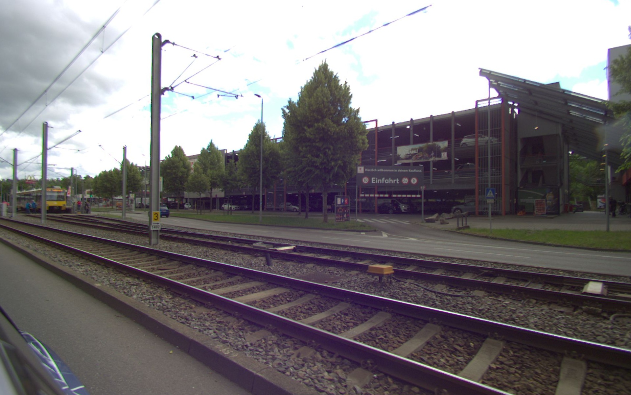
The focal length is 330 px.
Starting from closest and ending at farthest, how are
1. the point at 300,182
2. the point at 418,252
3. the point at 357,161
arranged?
the point at 418,252 → the point at 357,161 → the point at 300,182

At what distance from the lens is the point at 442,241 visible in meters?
15.9

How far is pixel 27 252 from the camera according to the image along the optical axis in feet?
29.2

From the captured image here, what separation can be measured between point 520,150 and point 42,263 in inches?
1667

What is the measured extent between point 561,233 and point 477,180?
18.2 metres

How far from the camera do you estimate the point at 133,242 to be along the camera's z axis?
12385 mm

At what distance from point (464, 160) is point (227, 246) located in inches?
1430

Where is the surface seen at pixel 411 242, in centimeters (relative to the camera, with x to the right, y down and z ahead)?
(454, 201, 1475)

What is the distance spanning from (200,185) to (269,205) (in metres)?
13.1

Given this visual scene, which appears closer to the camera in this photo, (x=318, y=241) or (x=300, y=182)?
(x=318, y=241)

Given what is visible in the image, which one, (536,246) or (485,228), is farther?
(485,228)

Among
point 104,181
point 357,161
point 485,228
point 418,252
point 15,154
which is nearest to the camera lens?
point 418,252

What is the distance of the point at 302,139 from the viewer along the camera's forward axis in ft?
86.8

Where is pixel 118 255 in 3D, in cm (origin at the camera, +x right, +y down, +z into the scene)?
(-557, 167, 953)

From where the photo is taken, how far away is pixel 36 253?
341 inches

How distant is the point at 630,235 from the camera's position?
14938mm

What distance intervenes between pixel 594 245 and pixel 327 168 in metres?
16.5

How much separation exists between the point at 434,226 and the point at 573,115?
19.7 meters

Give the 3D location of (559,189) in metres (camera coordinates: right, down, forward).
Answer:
(25.96, -0.69, 34.25)

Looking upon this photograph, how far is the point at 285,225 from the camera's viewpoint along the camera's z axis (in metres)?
27.0

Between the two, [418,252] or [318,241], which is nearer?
[418,252]

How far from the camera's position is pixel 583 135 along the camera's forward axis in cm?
3587

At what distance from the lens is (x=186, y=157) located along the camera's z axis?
5911cm
